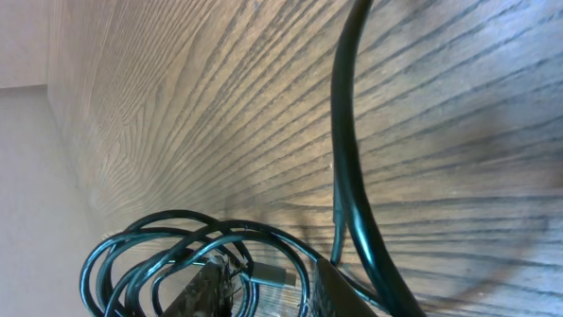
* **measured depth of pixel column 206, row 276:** 76 millimeters.
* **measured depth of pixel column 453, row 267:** 117 millimeters.
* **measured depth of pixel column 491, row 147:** 97 millimeters.
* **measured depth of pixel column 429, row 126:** 109 millimeters.
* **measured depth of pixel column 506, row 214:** 99 millimeters.
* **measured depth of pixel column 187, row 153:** 257 millimeters.
